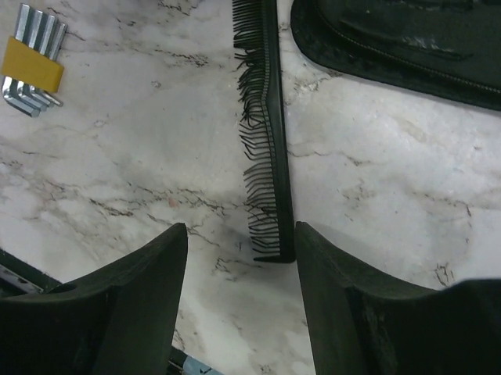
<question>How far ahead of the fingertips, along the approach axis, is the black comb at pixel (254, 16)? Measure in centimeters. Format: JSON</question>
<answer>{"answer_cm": 8.6}</answer>
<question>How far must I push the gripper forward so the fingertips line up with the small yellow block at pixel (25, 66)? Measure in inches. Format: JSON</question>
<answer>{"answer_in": 3.5}</answer>
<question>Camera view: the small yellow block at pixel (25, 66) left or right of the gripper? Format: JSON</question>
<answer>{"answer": "left"}</answer>
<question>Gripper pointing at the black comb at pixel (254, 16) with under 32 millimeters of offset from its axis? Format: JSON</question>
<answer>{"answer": false}</answer>
